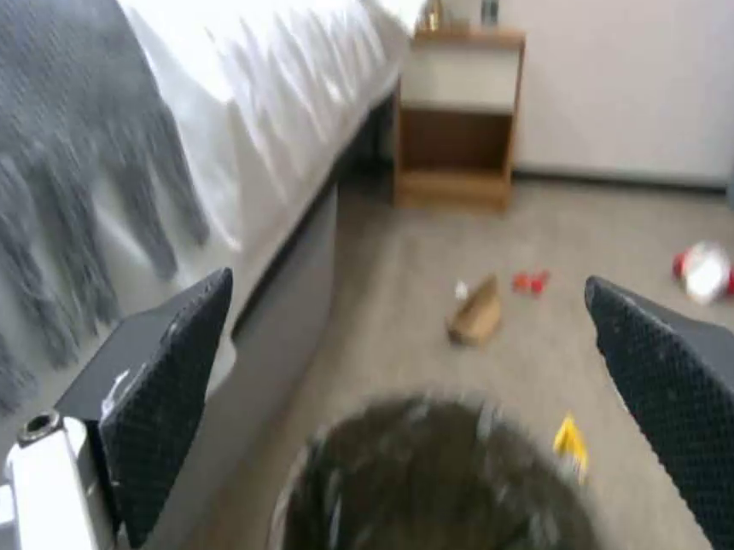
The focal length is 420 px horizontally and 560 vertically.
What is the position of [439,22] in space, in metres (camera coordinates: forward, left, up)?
(1.308, -0.228, 0.596)

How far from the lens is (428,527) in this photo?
0.404 metres

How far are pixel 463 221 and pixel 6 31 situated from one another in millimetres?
1227

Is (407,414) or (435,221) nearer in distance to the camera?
(407,414)

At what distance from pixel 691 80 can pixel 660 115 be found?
11.2cm

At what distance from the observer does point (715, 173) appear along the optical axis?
1483mm

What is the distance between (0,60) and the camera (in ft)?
0.705

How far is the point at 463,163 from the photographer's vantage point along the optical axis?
154.4 cm

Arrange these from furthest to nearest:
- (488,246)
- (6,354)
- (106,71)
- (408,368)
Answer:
1. (488,246)
2. (408,368)
3. (106,71)
4. (6,354)

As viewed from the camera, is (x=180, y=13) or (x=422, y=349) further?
(x=422, y=349)

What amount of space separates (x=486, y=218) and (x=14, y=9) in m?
1.273

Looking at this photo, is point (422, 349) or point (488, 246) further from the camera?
point (488, 246)

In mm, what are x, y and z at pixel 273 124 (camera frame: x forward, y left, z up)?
(502, 114, 137)

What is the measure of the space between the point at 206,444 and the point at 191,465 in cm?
2.7

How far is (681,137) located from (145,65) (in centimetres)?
172.8

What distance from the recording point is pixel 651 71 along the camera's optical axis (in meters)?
1.405

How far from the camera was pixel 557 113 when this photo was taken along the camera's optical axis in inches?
59.45

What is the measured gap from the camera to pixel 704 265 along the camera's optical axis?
3.387 ft

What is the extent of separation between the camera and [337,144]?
0.805 meters

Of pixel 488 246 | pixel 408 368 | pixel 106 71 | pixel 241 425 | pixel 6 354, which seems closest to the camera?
pixel 6 354

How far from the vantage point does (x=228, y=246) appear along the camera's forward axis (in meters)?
0.390

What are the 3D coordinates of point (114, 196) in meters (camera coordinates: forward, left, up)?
(0.271, 0.169, 0.040)

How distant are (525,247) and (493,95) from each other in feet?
1.151
